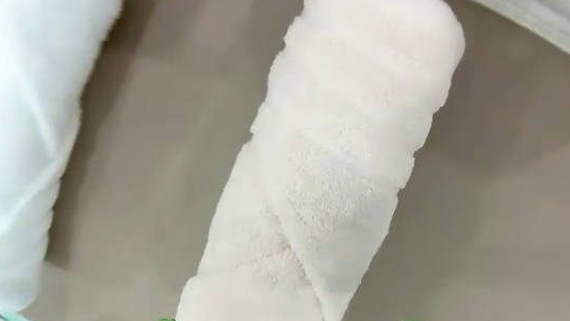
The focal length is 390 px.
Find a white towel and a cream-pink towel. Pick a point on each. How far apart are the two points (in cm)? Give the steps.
White towel: pixel (21, 133), depth: about 15.6 cm
Cream-pink towel: pixel (325, 187), depth: about 14.1 cm
Offset in the image plane: about 15.5 cm
Depth offset = 15.6 - 14.1 = 1.5 cm
Total distance = sqrt(offset in the image plane^2 + depth offset^2) = sqrt(15.5^2 + 1.5^2) = 15.6 cm
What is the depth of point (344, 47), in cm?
12.8
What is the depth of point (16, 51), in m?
0.134
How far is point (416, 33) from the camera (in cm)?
12.4
